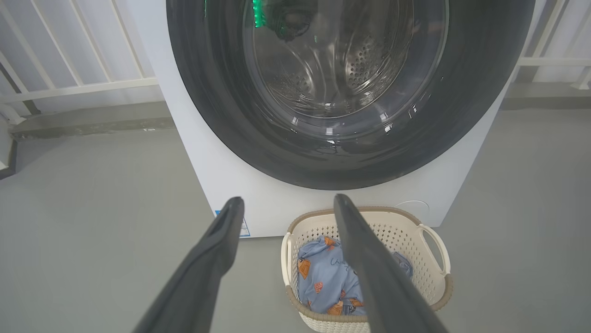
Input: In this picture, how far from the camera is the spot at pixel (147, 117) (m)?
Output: 1.105 metres
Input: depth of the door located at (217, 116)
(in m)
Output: 0.360 metres
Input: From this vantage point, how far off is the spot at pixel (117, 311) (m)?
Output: 0.479 metres
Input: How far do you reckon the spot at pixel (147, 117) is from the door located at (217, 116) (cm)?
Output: 96.3 centimetres
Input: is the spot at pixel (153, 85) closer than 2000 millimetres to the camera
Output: yes
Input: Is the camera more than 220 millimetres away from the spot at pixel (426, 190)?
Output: yes
